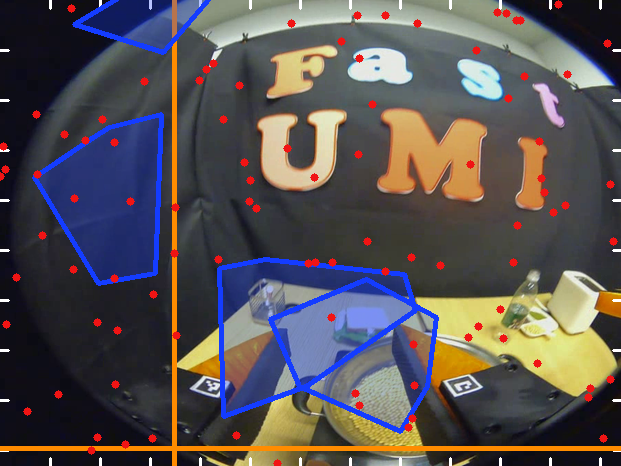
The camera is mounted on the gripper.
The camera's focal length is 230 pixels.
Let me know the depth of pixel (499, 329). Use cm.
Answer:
Roughly 33.7cm
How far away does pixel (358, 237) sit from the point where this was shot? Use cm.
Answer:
Roughly 67.6cm
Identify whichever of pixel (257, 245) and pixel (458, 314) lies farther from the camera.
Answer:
Pixel (257, 245)
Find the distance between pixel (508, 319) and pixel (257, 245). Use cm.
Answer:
Roughly 83.9cm
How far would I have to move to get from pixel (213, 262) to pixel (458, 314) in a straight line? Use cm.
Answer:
Roughly 83.2cm
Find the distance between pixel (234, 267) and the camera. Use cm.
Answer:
Roughly 80.1cm
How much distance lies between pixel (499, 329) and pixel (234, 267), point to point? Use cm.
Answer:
Roughly 89.1cm
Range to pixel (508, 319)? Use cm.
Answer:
Roughly 31.2cm
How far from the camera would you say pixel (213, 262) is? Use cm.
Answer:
Roughly 73.9cm
